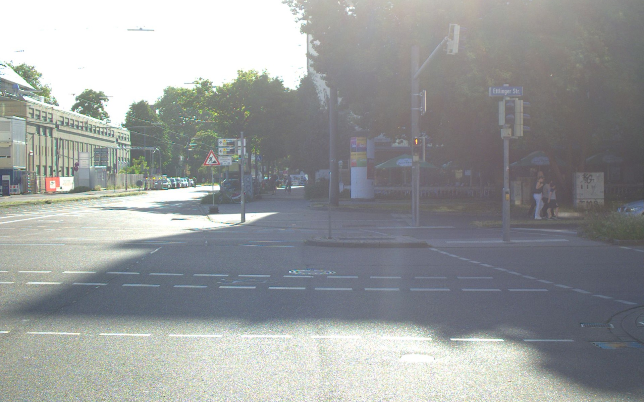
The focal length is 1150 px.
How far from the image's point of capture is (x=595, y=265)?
20337 mm

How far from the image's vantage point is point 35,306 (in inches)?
541

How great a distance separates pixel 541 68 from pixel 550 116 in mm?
1808

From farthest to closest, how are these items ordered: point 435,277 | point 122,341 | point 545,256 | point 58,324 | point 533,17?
1. point 533,17
2. point 545,256
3. point 435,277
4. point 58,324
5. point 122,341

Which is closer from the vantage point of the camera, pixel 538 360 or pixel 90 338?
pixel 538 360

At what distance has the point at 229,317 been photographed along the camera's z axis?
1305 centimetres

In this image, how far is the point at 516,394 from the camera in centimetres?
860

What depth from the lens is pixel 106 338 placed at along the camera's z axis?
1124 centimetres

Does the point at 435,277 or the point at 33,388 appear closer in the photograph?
the point at 33,388

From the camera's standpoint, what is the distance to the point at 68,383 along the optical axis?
28.8 ft

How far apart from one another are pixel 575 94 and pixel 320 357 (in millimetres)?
36343

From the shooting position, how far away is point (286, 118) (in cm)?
7532

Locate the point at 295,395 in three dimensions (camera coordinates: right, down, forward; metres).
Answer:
(-0.18, 1.45, 8.43)

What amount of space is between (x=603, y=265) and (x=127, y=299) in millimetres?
9318

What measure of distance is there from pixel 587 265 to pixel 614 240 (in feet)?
15.8

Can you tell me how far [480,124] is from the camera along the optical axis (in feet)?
160

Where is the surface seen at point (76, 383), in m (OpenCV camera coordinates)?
(-1.86, 1.42, 8.79)

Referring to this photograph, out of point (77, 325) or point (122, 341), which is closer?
point (122, 341)

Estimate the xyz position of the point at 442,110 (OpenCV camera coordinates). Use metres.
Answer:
(5.37, -3.77, 50.39)

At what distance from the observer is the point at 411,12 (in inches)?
1841

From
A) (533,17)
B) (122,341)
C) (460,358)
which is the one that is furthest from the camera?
(533,17)

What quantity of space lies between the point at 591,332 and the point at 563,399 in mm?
3788

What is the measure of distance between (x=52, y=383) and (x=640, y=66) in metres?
36.7
